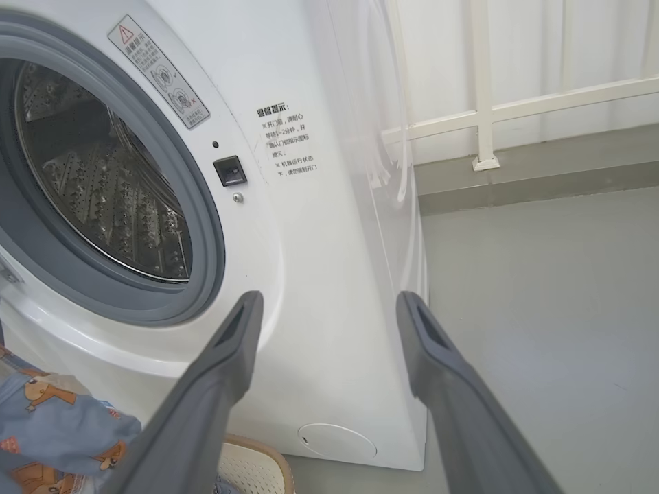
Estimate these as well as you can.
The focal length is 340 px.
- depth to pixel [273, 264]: 11 inches
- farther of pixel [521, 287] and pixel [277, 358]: Pixel [521, 287]
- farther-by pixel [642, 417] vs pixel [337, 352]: 4 inches
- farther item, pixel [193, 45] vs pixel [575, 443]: Pixel [575, 443]
